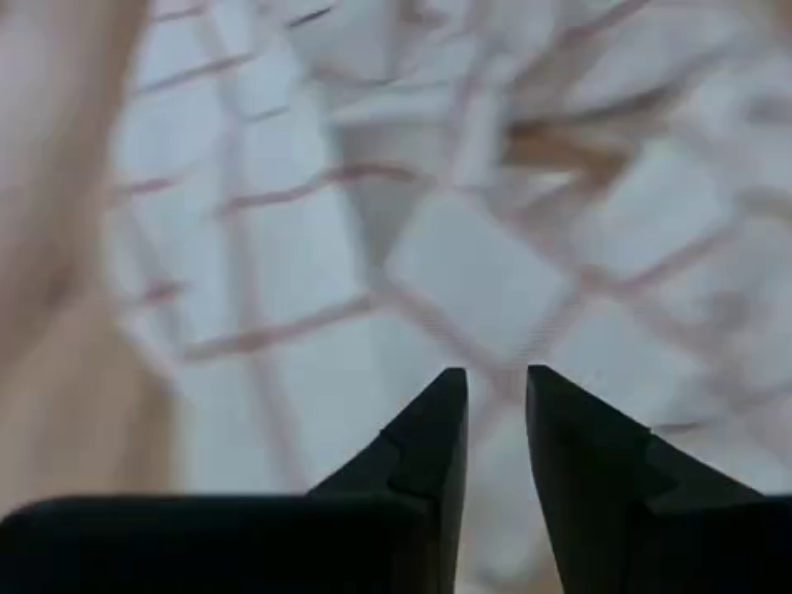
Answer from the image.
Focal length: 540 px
Q1. distance from fingertips to the cloth at (487, 187)? Tell me briefly.
A1. The gap is 155 millimeters.

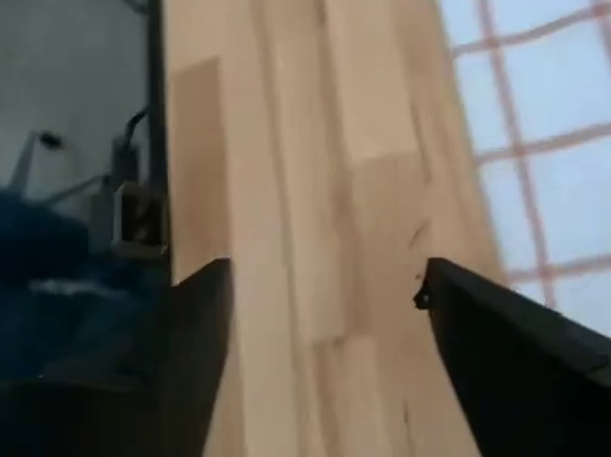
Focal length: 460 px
Q2. distance from fingertips to the cloth at (598, 29)? Tell me briefly.
A2. The gap is 234 millimeters.

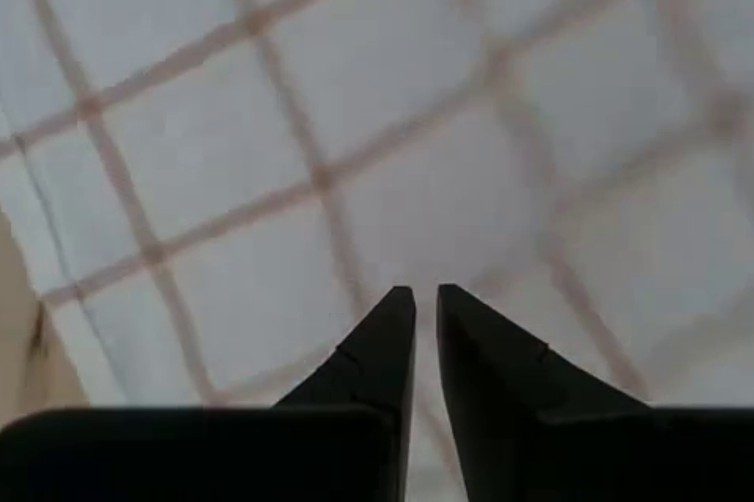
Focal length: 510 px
Q3. distance from fingertips to the cloth at (553, 121)? Tell me briefly.
A3. The gap is 77 millimeters.

